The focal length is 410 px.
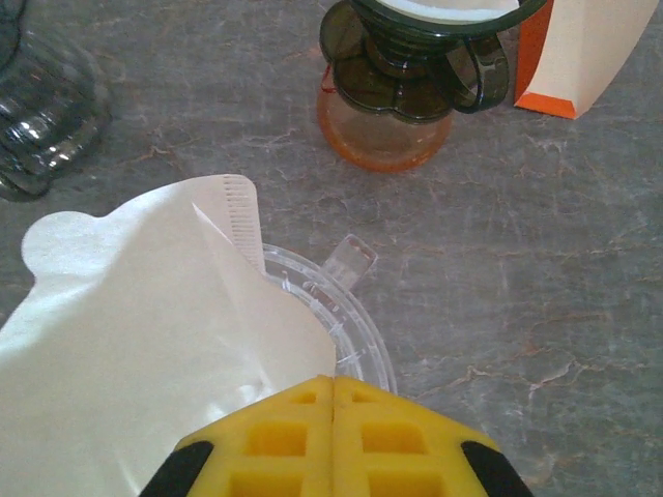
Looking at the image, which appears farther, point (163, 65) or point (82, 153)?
point (163, 65)

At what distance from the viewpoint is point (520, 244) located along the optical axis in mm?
311

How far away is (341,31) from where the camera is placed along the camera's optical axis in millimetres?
229

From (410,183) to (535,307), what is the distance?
132mm

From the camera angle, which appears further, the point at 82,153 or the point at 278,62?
the point at 278,62

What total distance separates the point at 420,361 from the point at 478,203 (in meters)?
0.129

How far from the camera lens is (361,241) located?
30.6 centimetres

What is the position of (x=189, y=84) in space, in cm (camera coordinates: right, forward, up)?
(-11.7, 32.1, 12.8)

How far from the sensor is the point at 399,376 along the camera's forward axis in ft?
0.953

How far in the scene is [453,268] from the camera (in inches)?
12.03

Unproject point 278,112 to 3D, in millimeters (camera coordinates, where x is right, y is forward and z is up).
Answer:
(-46, 321, 105)

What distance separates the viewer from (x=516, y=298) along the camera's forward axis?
30.4cm

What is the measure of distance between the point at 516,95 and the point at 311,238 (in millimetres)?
204

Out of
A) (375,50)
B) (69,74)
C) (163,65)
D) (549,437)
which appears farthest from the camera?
(163,65)

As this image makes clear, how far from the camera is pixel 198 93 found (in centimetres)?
32.0

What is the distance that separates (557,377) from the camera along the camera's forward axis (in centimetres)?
29.5

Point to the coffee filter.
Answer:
[135, 342]

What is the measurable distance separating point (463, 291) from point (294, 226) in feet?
0.445
